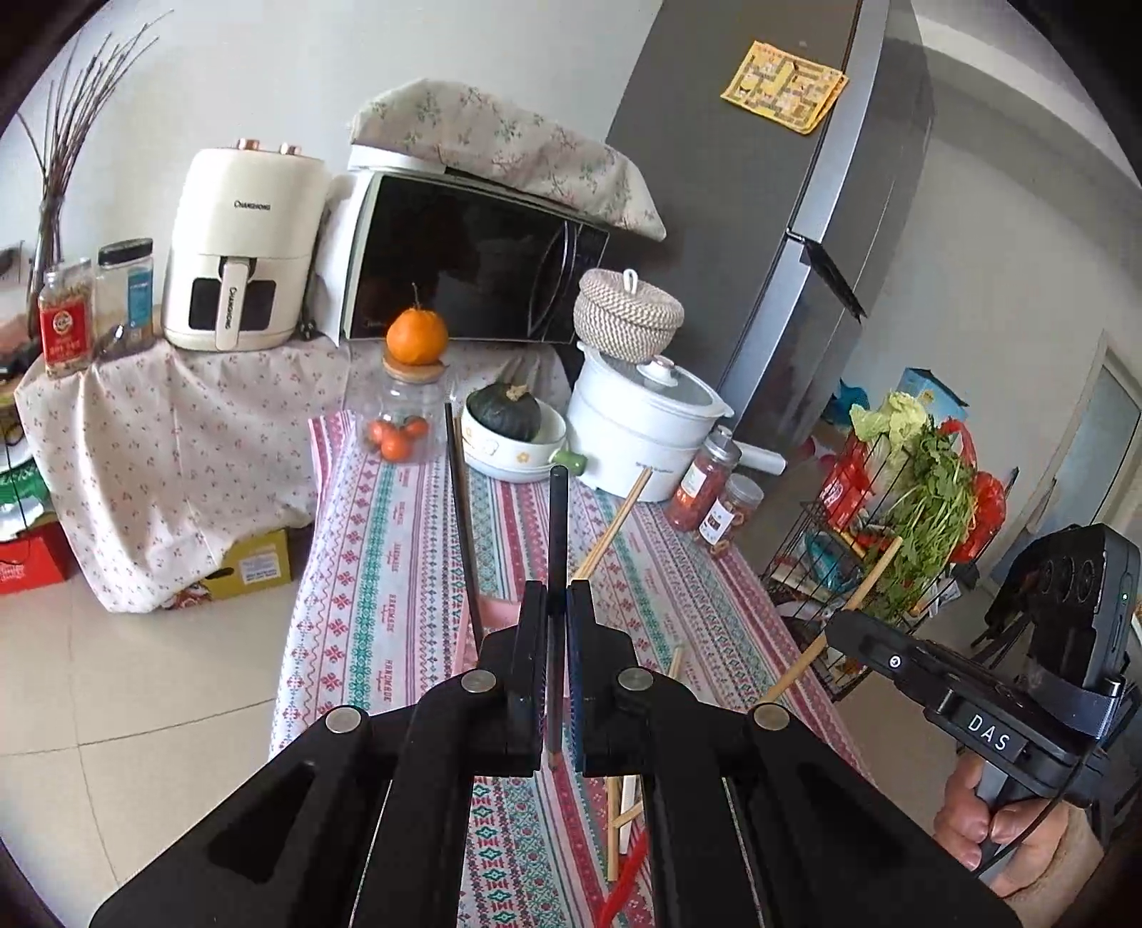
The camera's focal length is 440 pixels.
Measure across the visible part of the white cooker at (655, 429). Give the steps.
Actual size ≈ 20.6 cm
Opposite edges: (567, 413), (704, 438)
Apparent size = sqrt((704 - 567)^2 + (438 - 413)^2) = 139 px
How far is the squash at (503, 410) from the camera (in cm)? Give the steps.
Actual size ≈ 10.3 cm
Opposite edges: (467, 406), (541, 416)
Apparent size = sqrt((541 - 467)^2 + (416 - 406)^2) = 75 px
Distance = focal length * actual size / apparent size = 440 * 10.3 / 75 = 60.4 cm
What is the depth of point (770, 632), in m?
0.51
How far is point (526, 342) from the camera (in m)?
0.83
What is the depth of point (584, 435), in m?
0.64
